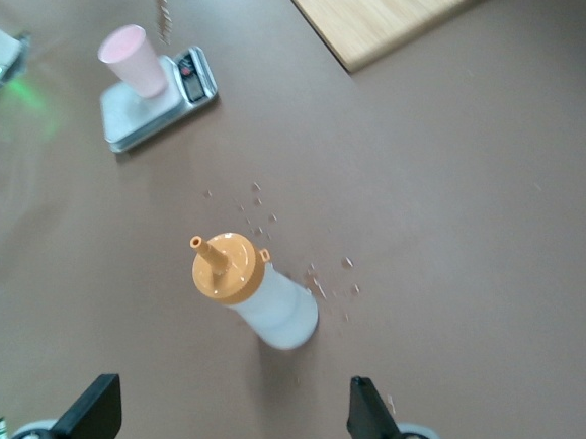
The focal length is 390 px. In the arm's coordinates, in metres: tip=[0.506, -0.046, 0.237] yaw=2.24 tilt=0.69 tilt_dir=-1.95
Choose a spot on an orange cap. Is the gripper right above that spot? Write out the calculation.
Orange cap: at (229, 265)
Where the gripper would land: (350, 411)
Gap right in the image ≈ -0.047 m
Gap up in the image ≈ 0.094 m
Image right, in the arm's axes = (cos(yaw), sin(yaw)) = (cos(2.24), sin(2.24)) = (-0.620, 0.784)
Image up, in the arm's axes = (-sin(yaw), cos(yaw)) = (-0.784, -0.620)
Move = gap right × image right + gap up × image up = -0.047 × (-0.620, 0.784) + 0.094 × (-0.784, -0.620) = (-0.045, -0.095) m
Goal = tip + move = (0.506, -0.046) + (-0.045, -0.095) = (0.461, -0.141) m
Distance to move = √((-0.045)² + (-0.095)²) = 0.105 m
Lined up (within 0.02 m)? 0.105 ≥ 0.02, so no
